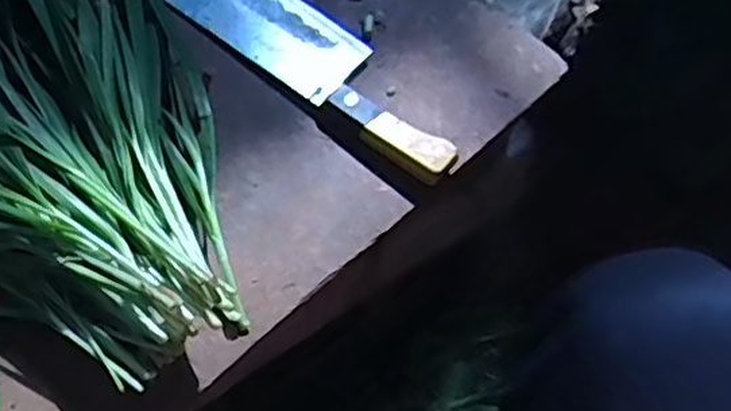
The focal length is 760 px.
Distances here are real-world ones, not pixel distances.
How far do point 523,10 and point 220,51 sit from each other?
24.4 centimetres

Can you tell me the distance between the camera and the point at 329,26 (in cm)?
59.5

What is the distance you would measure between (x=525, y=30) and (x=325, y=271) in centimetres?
26.2

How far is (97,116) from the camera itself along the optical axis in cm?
46.0

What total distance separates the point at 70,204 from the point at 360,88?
0.813ft

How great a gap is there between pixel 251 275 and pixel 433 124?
178 millimetres

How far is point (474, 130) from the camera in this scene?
58.5cm

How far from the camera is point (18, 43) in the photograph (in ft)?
1.636

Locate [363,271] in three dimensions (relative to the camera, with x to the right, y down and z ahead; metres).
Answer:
(-0.005, 0.064, 0.744)

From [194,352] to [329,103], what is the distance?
8.01 inches

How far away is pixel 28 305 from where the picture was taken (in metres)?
0.428

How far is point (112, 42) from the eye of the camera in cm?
49.7

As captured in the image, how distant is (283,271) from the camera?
1.639 feet

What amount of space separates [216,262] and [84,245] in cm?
9.8

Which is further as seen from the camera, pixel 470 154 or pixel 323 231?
pixel 470 154

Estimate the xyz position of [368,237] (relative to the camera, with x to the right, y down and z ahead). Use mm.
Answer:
(0, 23, 528)

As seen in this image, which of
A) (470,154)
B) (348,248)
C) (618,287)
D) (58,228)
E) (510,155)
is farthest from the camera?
(510,155)

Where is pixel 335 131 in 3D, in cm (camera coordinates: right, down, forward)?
(-2.4, -5.1, 55.6)

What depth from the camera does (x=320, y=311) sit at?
28.59 inches

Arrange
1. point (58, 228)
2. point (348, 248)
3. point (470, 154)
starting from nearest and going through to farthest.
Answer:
1. point (58, 228)
2. point (348, 248)
3. point (470, 154)

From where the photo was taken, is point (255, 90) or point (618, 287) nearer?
point (618, 287)

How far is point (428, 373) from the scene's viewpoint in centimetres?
87.9

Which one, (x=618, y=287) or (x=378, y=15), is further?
(x=378, y=15)
